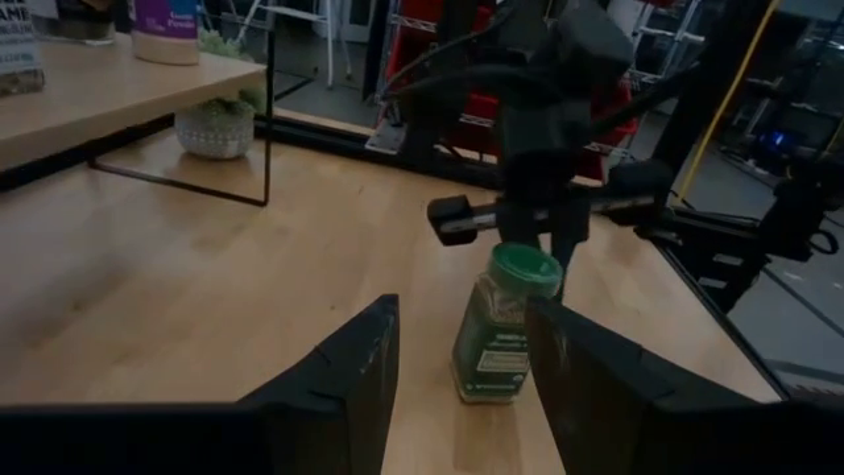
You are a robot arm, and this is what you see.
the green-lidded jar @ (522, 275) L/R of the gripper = right
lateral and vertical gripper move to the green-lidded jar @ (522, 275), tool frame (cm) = 4.5 to the right; 4.6 down
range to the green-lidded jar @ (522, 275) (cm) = 24.4
